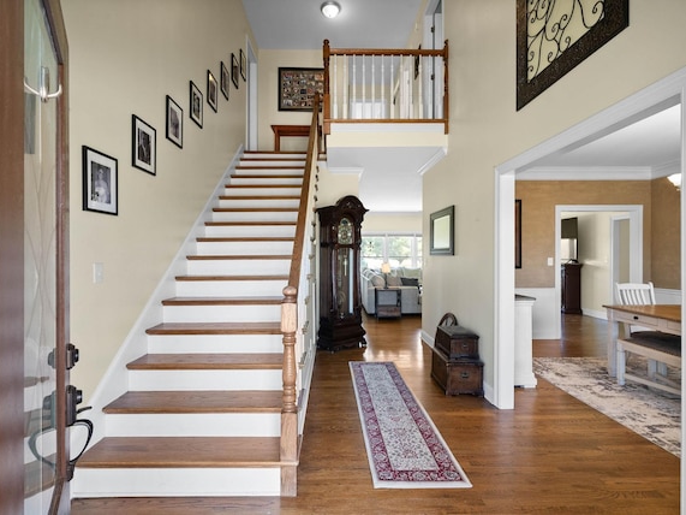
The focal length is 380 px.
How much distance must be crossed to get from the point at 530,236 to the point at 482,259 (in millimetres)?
2880

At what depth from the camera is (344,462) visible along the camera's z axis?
231cm

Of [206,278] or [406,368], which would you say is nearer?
[206,278]

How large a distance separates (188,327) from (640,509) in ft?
9.63

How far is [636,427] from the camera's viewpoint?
2.79 m

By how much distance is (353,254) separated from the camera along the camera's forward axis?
5.33m

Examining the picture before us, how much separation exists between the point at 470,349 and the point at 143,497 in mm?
2683

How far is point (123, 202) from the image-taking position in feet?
8.21

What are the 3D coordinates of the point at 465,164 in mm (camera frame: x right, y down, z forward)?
(1222, -930, 3782)

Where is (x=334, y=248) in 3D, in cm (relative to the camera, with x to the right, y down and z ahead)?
(-12, -12, 512)

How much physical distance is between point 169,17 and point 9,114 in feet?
11.1

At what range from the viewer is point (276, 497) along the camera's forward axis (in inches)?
79.0

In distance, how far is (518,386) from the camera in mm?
3631

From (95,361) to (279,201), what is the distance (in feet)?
8.89

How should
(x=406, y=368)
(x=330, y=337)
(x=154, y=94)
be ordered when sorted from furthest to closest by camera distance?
1. (x=330, y=337)
2. (x=406, y=368)
3. (x=154, y=94)

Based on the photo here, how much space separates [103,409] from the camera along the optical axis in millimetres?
2191

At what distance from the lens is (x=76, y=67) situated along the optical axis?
2.02 meters

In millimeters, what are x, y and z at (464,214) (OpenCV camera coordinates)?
(1224, -431, 3825)

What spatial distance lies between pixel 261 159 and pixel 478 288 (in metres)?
3.75

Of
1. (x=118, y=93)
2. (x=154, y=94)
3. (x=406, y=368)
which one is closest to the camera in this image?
(x=118, y=93)

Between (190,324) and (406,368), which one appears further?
(406,368)

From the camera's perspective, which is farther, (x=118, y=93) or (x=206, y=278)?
(x=206, y=278)

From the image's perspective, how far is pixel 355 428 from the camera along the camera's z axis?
2.74 metres
